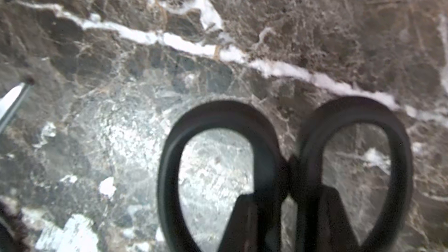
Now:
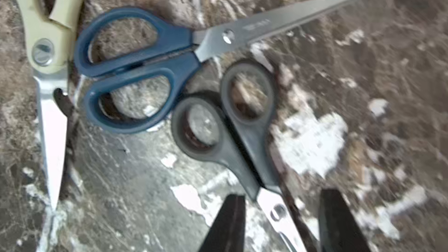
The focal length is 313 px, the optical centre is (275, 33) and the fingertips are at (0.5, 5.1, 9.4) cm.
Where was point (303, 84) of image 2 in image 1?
[30, 204]
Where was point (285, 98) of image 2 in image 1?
[22, 225]
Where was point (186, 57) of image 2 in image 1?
out of view
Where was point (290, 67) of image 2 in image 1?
[8, 194]
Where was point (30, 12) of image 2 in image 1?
out of view
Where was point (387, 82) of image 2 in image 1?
[102, 159]
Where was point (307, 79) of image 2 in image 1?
[30, 197]
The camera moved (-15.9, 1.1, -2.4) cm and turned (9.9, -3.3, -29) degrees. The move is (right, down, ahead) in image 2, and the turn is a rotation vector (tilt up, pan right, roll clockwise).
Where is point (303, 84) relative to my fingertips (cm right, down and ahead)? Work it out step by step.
Same point in image 1: (30, 204)
Lens distortion: small
Without the rotation = (30, 204) rotated by (-9.9, 3.3, 29) degrees = (-25, 121)
Shift in x = -25 - 303 = -328 px
Pixels from centre = -25 - 275 = -300 px
Depth = (focal length × move right - pixels from centre × move ahead) / shift = (313 × (-15.9) - (-300) × (-2.4)) / (-328) = (-4976.7 - 720) / (-328) = -5696.7 / (-328) = 17.4 cm
Right of the camera ≈ 1.6 cm
Down from the camera ≈ 2.6 cm
Offset = (right, down, depth) - fingertips = (1.6, 2.6, 17.4) - (0.5, 5.1, 9.4) = (1.1, -2.5, 8.0) cm
Would the fingertips close on that exact spot? no
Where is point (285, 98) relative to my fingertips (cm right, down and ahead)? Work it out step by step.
Same point in image 1: (22, 225)
Lens distortion: small
Without the rotation = (22, 225) rotated by (-9.9, 3.3, 29) degrees = (-45, 136)
Shift in x = -45 - 285 = -330 px
Pixels from centre = -45 - 275 = -320 px
Depth = (focal length × move right - pixels from centre × move ahead) / shift = (313 × (-15.9) - (-320) × (-2.4)) / (-330) = (-4976.7 - 768) / (-330) = -5744.7 / (-330) = 17.4 cm
Right of the camera ≈ 0.6 cm
Down from the camera ≈ 3.3 cm
Offset = (right, down, depth) - fingertips = (0.6, 3.3, 17.4) - (0.5, 5.1, 9.4) = (0.1, -1.8, 8.0) cm
Would the fingertips close on that exact spot? no
